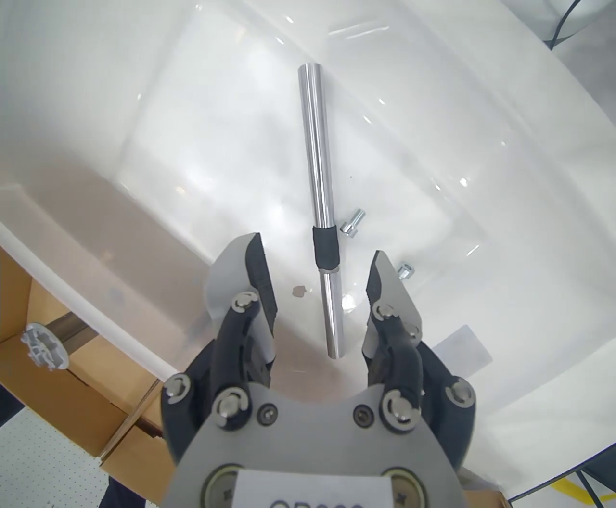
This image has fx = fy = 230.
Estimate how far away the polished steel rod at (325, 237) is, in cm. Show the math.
Actual span ≈ 23.0 cm
Edges: (309, 63), (337, 358)
Span in pixels = sqrt((337 - 309)^2 + (358 - 63)^2) = 296 px
Distance = focal length * actual span / span in pixels = 230 * 23.0 / 296 = 17.9 cm
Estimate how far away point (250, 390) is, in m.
0.07
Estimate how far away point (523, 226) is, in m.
0.16
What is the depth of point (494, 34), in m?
0.12
